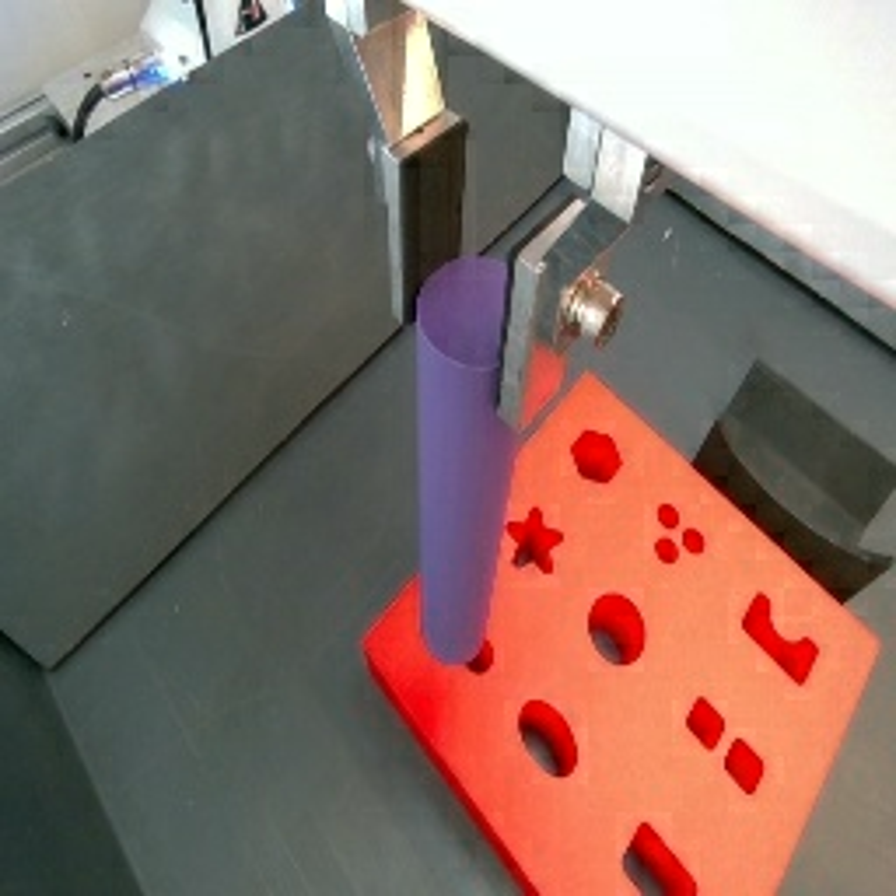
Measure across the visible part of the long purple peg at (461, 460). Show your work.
Actual span ≈ 3.1 cm
Endpoints: (418, 460), (512, 460)
Span in pixels = 512 − 418 = 94 px
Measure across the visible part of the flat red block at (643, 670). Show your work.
Actual span ≈ 23.1 cm
Endpoints: (490, 836), (766, 538)
Span in pixels = √((766 − 490)² + (836 − 538)²) = 406 px
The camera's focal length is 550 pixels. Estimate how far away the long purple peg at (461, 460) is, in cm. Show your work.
Depth = focal length × actual span ÷ span in pixels = 550 × 3.1 ÷ 94 = 18.1 cm
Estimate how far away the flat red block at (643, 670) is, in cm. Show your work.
Depth = focal length × actual span ÷ span in pixels = 550 × 23.1 ÷ 406 = 31.3 cm
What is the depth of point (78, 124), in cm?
58.0
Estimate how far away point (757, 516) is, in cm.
38.6
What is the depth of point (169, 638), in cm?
38.5
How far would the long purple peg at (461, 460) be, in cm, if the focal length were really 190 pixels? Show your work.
Depth = focal length × actual span ÷ span in pixels = 190 × 3.1 ÷ 94 = 6.3 cm
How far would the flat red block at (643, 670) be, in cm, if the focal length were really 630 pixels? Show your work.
Depth = focal length × actual span ÷ span in pixels = 630 × 23.1 ÷ 406 = 35.8 cm
